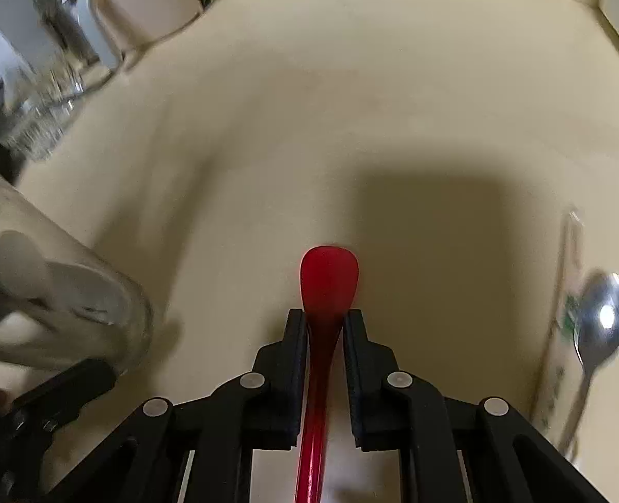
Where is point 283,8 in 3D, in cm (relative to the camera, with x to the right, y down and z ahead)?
(-3.0, -25.9, 26.7)

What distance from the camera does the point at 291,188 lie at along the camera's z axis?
0.564 feet

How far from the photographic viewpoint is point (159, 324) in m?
0.16

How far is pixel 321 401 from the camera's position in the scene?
117mm

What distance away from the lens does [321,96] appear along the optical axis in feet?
0.64

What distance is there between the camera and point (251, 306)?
0.15 meters

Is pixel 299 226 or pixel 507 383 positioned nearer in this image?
pixel 507 383

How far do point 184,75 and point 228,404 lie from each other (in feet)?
0.95

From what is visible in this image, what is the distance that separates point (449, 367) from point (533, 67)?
0.23 m

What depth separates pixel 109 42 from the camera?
0.829 feet

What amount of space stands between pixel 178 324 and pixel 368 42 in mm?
242

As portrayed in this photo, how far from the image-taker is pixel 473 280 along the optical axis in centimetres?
13.1

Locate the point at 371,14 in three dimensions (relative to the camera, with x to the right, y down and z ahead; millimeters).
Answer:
(56, -218, 230)

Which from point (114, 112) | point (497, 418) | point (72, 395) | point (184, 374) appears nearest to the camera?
point (497, 418)

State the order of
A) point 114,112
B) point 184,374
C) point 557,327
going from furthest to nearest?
point 114,112 → point 184,374 → point 557,327

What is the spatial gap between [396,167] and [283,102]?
9.5 centimetres

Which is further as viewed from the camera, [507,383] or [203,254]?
[203,254]

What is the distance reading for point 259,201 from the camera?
174mm

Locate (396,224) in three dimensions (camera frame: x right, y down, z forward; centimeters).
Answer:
(4.2, -1.3, 15.0)

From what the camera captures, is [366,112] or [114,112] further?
[114,112]

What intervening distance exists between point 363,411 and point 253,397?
29 mm

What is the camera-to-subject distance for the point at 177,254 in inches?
6.84

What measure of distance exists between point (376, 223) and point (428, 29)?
0.19 meters
